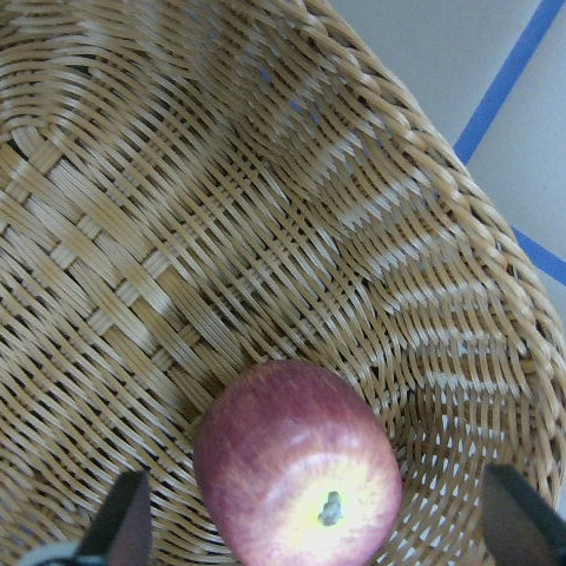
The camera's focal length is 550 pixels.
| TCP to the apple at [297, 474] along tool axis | 2.7 cm |
